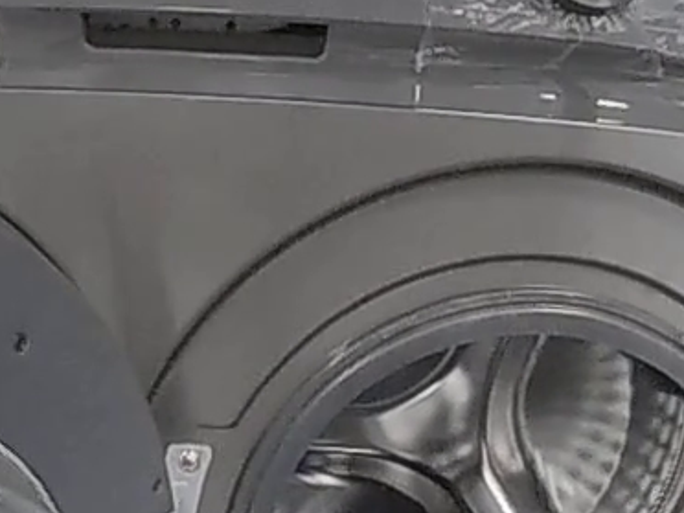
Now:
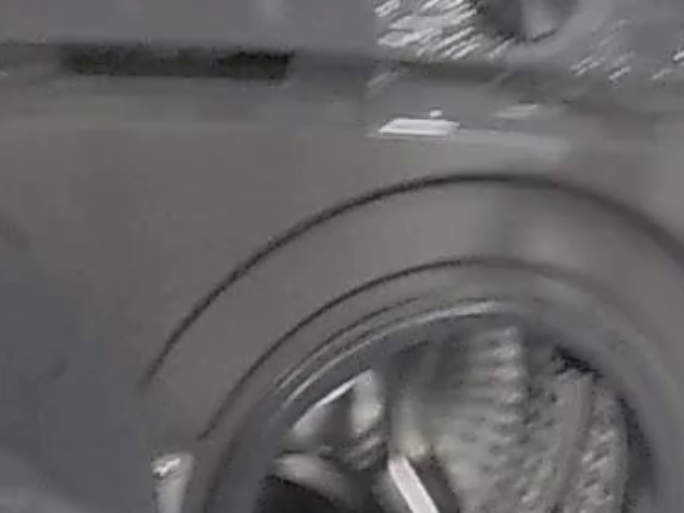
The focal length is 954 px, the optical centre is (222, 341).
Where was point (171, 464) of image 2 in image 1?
[190, 453]
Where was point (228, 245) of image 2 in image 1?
[259, 227]
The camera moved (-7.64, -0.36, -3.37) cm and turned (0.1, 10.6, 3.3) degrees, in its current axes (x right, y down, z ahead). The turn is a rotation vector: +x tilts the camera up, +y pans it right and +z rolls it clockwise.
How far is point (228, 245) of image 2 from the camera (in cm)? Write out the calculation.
Match in image 1: (259, 227)
Lens distortion: small
With the camera's turn undone = (259, 227) rotated by (-0.1, -10.6, -3.3) degrees = (75, 231)
Disparity in x = 75 - 228 = -153 px
Pixels from centre = 75 - 222 = -147 px
Depth = (focal length · move right - pixels from centre · move ahead) / disparity = (954 · (-7.64) - (-147) · (-3.37)) / (-153) = (-7288.56 - 495.39) / (-153) = -7783.95 / (-153) = 50.9 cm
